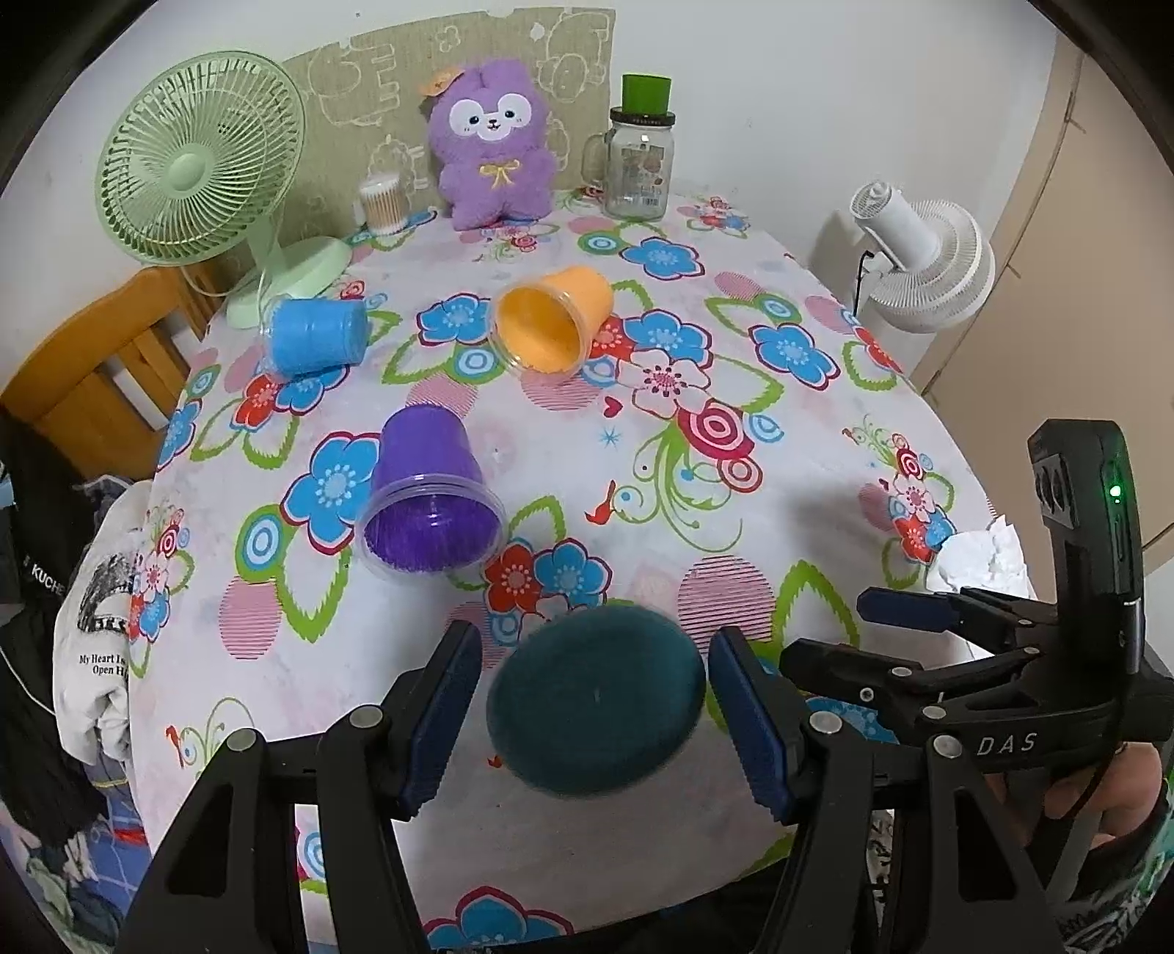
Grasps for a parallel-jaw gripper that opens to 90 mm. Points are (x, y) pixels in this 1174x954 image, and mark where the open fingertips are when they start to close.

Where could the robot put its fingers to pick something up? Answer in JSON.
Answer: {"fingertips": [[351, 510], [485, 438]]}

